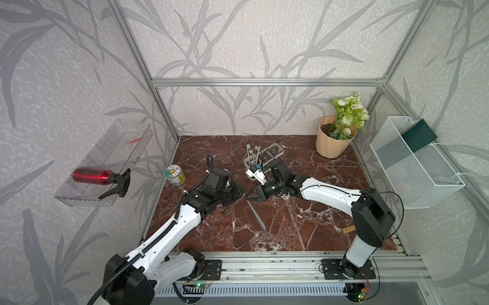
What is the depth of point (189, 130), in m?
1.230
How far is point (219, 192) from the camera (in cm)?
64.2
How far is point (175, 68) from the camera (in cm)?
92.4
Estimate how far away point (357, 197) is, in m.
0.492
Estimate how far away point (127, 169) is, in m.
0.580
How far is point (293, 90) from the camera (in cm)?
102.1
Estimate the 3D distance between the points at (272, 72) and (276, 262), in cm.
88.0
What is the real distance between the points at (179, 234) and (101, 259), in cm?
45.9
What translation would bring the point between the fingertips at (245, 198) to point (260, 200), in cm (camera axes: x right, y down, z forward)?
6.5, -0.8, -7.1
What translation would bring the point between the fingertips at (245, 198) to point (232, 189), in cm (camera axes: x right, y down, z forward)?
-4.2, -5.1, -8.5
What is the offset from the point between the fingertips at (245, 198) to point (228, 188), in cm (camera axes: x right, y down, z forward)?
-5.4, -5.8, -9.3
